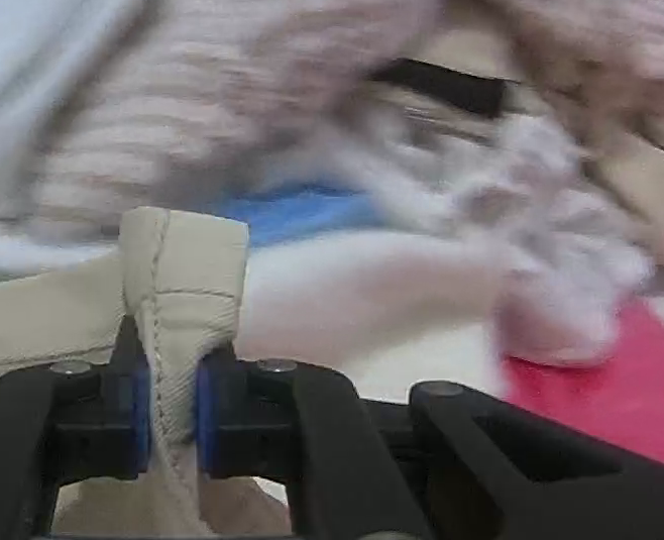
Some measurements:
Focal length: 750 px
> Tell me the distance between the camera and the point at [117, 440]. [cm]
Around 9.2 cm
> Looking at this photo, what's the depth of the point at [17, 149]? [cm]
Around 21.6 cm
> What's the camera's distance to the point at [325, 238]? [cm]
Around 23.9 cm
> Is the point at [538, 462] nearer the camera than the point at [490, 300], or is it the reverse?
The point at [538, 462]
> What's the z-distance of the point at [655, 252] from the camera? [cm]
Around 35.8 cm
